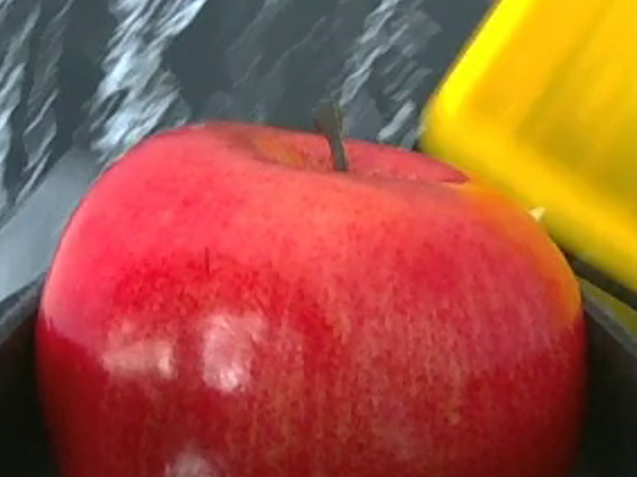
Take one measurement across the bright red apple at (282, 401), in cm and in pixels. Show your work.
True size ≈ 7.0 cm
Endpoints: (37, 357), (573, 454)
Size in pixels = √((573 - 37)² + (454 - 357)²) = 545 px
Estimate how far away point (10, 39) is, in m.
0.552
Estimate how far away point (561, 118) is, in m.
0.382
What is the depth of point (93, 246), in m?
0.112
